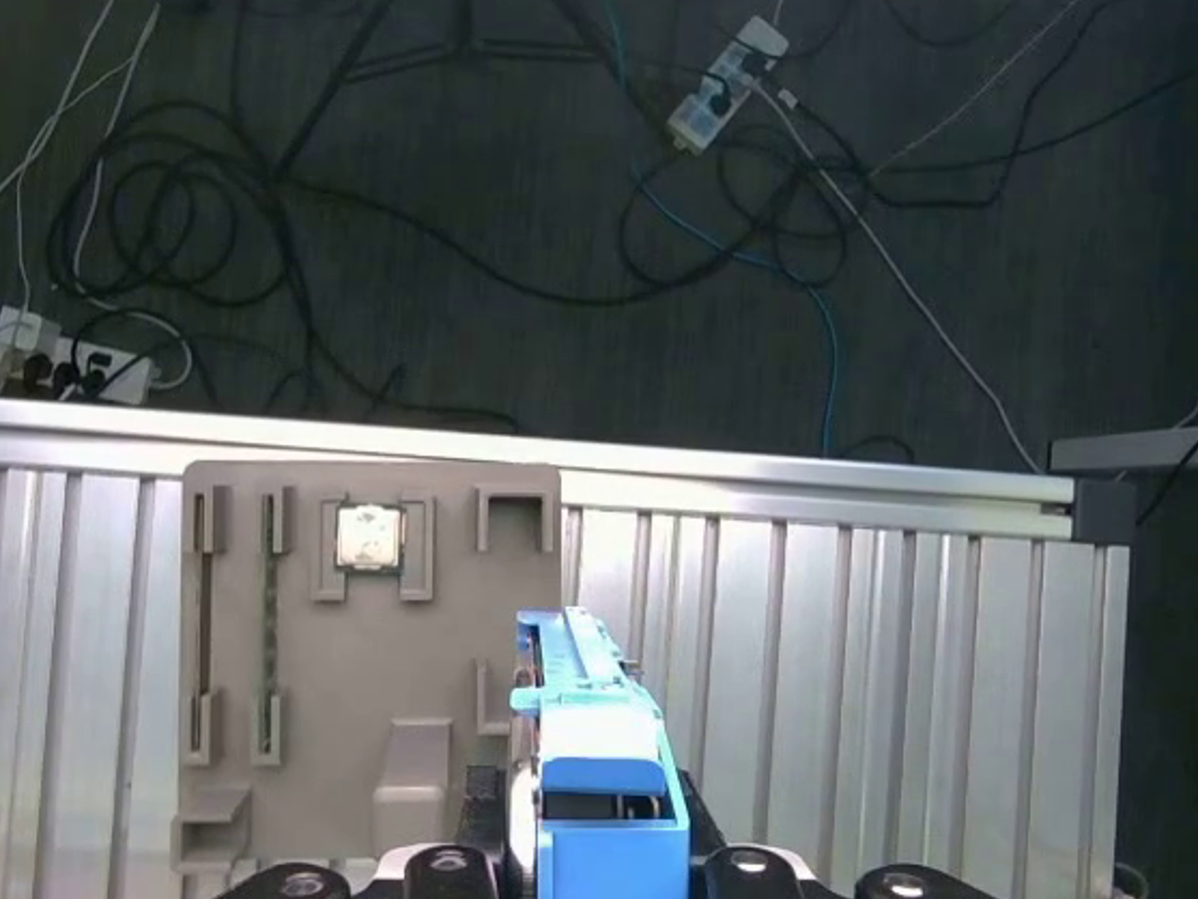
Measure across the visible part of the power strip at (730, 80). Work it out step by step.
True span ≈ 24.5 cm
Opposite edges: (677, 146), (772, 29)
Apparent span = √((772 − 677)² + (146 − 29)²) = 151 px
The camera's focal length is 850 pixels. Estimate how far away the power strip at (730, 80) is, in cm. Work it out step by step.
Distance from the camera = focal length × true span ÷ apparent span = 850 × 24.5 ÷ 151 = 137.9 cm
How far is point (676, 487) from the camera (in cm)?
48.6
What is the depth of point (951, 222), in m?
1.360
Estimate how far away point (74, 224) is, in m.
1.285
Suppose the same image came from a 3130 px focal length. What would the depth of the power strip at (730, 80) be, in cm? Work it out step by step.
Distance from the camera = focal length × true span ÷ apparent span = 3130 × 24.5 ÷ 151 = 507.8 cm
